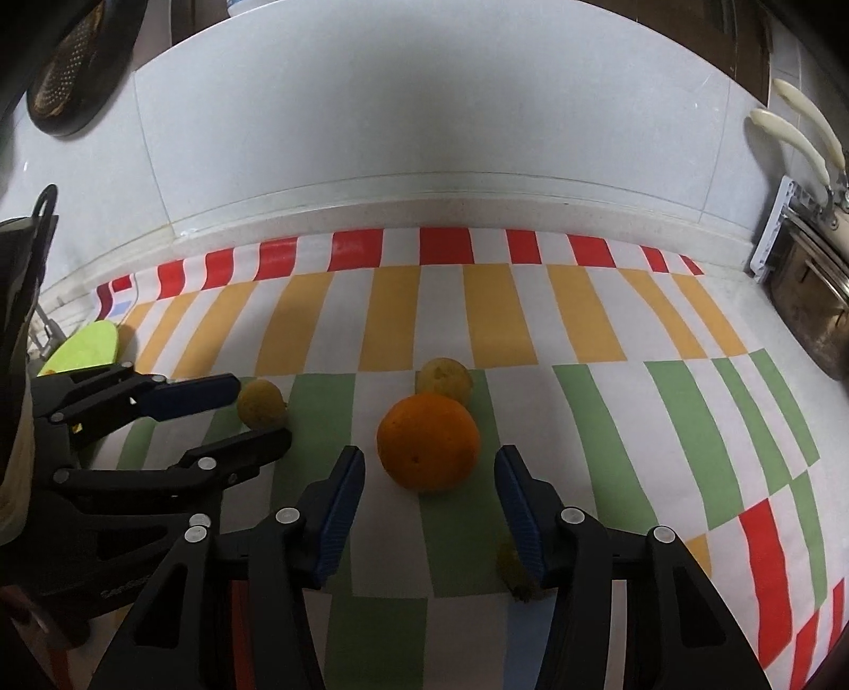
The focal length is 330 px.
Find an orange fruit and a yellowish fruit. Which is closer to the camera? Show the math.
Orange fruit: at (429, 439), depth ≈ 11.3 cm
Yellowish fruit: at (446, 377), depth ≈ 14.3 cm
Depths: 11.3 < 14.3
Closer: orange fruit
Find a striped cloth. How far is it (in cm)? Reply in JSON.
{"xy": [632, 391], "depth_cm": 16.5}
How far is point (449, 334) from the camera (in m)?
0.20
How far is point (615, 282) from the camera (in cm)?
23.7
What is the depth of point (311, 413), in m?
0.16
